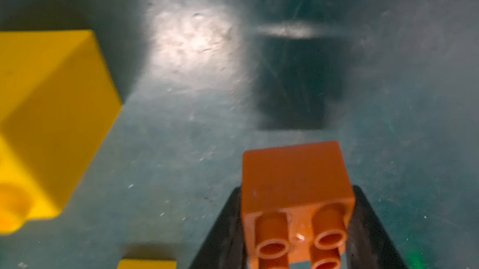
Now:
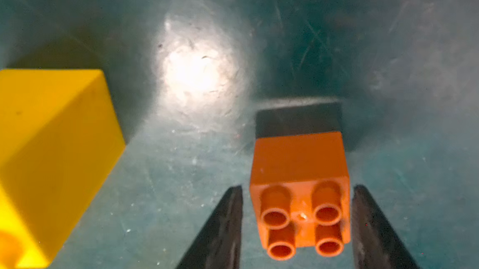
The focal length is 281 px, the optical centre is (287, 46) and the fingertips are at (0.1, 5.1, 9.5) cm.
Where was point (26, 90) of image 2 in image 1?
[14, 52]
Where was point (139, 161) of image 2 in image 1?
[137, 120]
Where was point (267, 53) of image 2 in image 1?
[260, 9]
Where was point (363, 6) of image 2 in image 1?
out of view
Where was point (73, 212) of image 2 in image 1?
[78, 166]
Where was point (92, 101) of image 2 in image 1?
[84, 61]
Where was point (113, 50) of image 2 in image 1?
[101, 10]
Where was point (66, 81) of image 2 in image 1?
[55, 42]
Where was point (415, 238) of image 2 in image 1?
[400, 179]
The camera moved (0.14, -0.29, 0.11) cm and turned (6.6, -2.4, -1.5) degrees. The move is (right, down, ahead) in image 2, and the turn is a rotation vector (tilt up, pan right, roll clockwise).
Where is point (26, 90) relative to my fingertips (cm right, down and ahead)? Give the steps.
Same point in image 1: (14, 52)
Lens distortion: small, but non-square pixels can throw off triangulation
Depth by eye ~ 8.1 cm
Right of the camera = (x - centre x) * depth / focal length = (26 - 287) * 8.1 / 281 = -7.5 cm
Down from the camera = (y - centre y) * depth / focal length = (90 - 46) * 8.1 / 281 = 1.3 cm
From the fingertips = (right, down, depth) - fingertips = (-7.5, 1.3, 8.1) - (0.1, 5.1, 9.5) = (-7.6, -3.8, -1.4) cm
Between the fingers? no
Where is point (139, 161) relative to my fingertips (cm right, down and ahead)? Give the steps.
Same point in image 1: (137, 120)
Lens distortion: small, but non-square pixels can throw off triangulation
Depth by eye ~ 11.1 cm
Right of the camera ~ -5.9 cm
Down from the camera ~ 4.3 cm
From the fingertips = (right, down, depth) - fingertips = (-5.9, 4.3, 11.1) - (0.1, 5.1, 9.5) = (-6.0, -0.8, 1.6) cm
Between the fingers? no
